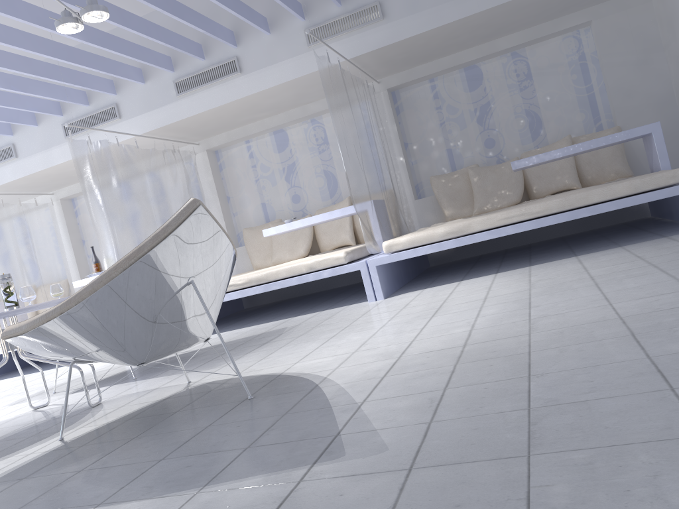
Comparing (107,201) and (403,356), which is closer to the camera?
(403,356)

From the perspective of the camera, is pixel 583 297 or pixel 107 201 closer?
pixel 583 297

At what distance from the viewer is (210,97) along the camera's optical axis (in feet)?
18.3

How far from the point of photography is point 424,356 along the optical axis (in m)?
2.10

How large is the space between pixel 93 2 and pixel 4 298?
78.6 inches

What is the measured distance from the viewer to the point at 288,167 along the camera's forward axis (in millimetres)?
6683

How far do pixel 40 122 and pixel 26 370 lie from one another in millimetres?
2575

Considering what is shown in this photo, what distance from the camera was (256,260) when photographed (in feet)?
21.4

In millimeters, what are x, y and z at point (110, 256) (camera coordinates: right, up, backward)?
(-1950, -14, -5005)

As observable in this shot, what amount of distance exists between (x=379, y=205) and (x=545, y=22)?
245cm

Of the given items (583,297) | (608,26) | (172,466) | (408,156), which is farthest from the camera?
(408,156)

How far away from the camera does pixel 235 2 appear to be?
4.73m

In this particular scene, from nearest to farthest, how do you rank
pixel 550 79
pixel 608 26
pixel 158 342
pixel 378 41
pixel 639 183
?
1. pixel 158 342
2. pixel 639 183
3. pixel 378 41
4. pixel 608 26
5. pixel 550 79

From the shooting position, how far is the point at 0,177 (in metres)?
6.46

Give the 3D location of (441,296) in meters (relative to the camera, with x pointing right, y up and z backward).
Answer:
(0.62, -0.26, -3.56)

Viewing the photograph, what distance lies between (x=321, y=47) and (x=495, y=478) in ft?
15.5

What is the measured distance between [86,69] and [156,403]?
4.67 meters

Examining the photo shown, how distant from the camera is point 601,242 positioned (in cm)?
430

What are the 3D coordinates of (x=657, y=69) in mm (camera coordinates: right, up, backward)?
(2856, 1659, -5282)

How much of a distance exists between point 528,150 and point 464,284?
2591 millimetres

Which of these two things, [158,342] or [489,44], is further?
[489,44]

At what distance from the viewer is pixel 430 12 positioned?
487 cm

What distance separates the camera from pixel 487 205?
5.58 metres
